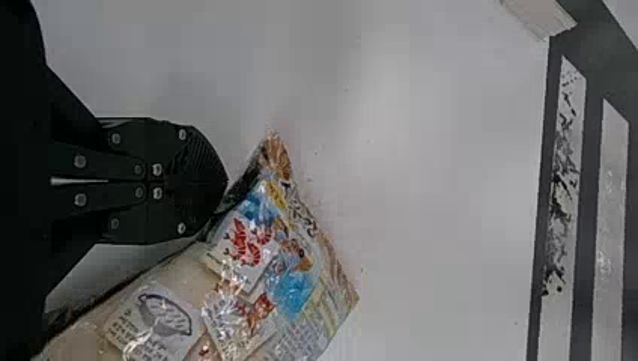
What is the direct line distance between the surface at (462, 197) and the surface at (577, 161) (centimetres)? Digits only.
251.6
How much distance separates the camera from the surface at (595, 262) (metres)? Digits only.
2.374
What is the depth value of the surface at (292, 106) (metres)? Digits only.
0.285
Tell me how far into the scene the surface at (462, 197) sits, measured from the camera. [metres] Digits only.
0.396
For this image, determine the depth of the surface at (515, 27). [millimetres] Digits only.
488
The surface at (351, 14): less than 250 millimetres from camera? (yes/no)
No.
